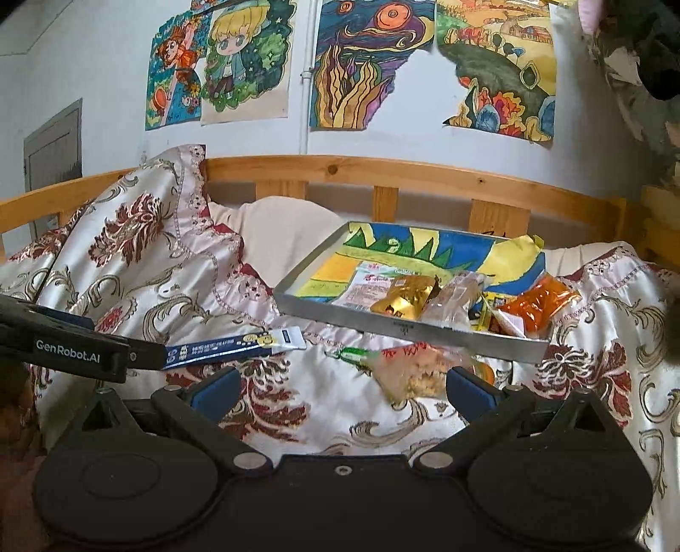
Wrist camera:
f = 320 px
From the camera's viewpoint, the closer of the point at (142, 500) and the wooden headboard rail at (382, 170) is the point at (142, 500).
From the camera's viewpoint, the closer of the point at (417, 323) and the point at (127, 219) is the point at (417, 323).
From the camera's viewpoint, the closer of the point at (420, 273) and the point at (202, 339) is the point at (202, 339).
